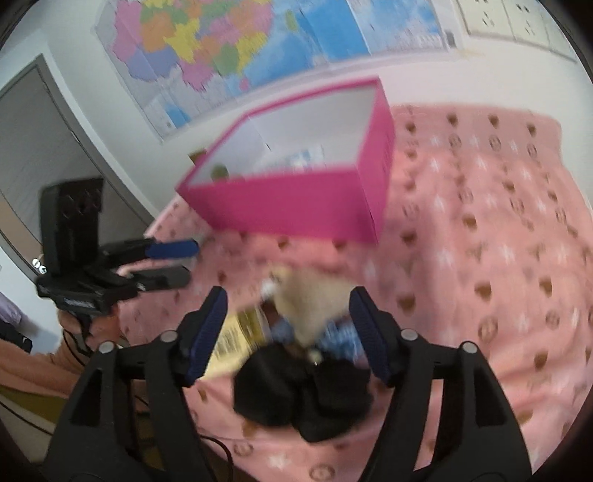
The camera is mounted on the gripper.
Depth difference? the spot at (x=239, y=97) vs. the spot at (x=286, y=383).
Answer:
Around 31.9 cm deeper.
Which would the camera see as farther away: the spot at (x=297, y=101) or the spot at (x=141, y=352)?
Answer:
The spot at (x=297, y=101), I'd say.
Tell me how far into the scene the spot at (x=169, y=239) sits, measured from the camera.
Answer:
Close to 44.8 cm.
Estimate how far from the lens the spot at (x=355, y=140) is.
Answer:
Depth: 36.3 cm.
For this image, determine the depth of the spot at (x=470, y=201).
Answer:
It's about 20.0 cm away.
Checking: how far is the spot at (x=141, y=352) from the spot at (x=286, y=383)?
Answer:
They're about 9.9 cm apart.
